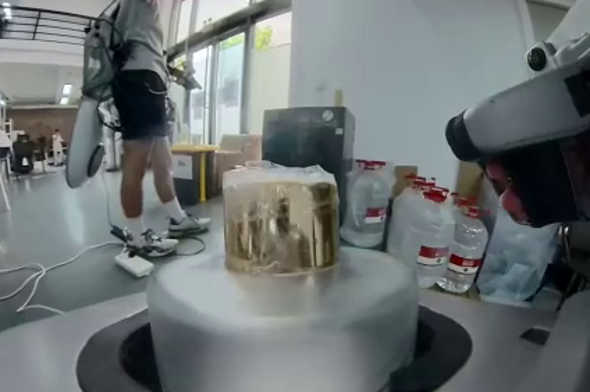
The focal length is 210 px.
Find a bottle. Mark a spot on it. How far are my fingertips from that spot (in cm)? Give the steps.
Where the fingertips would meet: pixel (297, 275), depth ≈ 11.0 cm
Bottle: pixel (362, 230), depth ≈ 123.8 cm
Forward = object depth - fingertip depth = 123.8 - 11.0 = 112.8 cm
Right of the fingertips ≈ 48.5 cm
Down from the fingertips ≈ 26.6 cm
Straight-line distance = √(forward² + right² + down²) = √(112.8² + 48.5² + 26.6²) = 125.6 cm
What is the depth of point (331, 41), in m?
1.920
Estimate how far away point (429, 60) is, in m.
1.463
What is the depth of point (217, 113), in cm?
337.7
